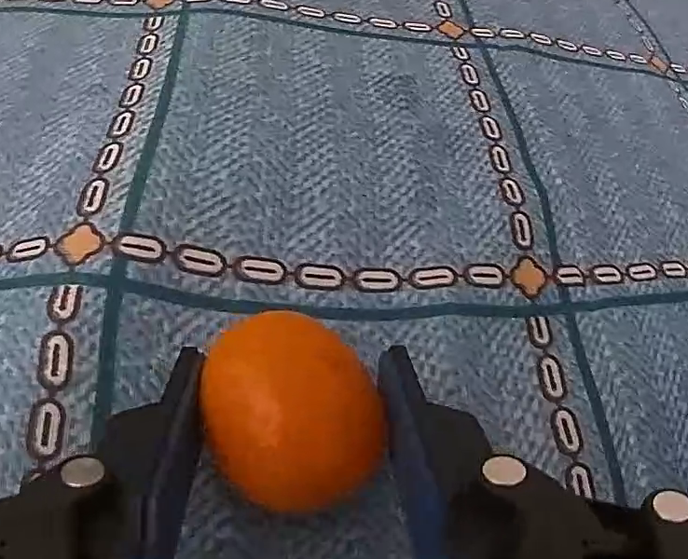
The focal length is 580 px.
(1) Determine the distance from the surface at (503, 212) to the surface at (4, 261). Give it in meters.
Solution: Around 0.147 m, point to point.
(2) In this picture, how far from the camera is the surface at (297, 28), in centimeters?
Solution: The depth is 21.3 cm.
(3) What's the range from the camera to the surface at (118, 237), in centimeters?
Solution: 14.1 cm.
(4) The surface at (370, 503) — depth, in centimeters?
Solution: 12.3 cm, roughly.
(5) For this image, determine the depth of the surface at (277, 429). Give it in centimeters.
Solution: The camera is 9.7 cm from the surface at (277, 429).
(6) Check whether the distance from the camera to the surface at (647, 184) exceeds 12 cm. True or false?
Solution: True
